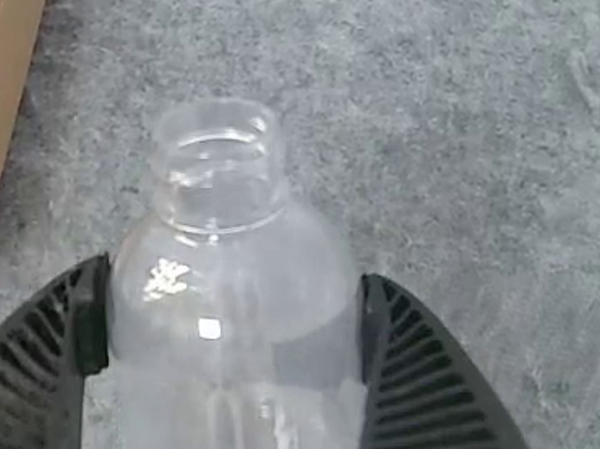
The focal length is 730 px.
Which has the larger distance to the camera, the spot at pixel (x=300, y=281) or the spot at pixel (x=594, y=360)?
the spot at pixel (x=594, y=360)
Need the camera-distance difference: the spot at pixel (x=458, y=333) minus the spot at pixel (x=4, y=362).
approximately 0.178 metres
Is the spot at pixel (x=548, y=59) less than 0.75 metres away from where the picture was taken?
yes
Range to the spot at pixel (x=49, y=261)?
approximately 0.264 metres
Quick sanity check: the spot at pixel (x=42, y=435) more than 0.12 metres out from the camera?
no
The spot at pixel (x=458, y=333) is how far from the spot at pixel (x=4, y=362)?
approximately 0.206 metres
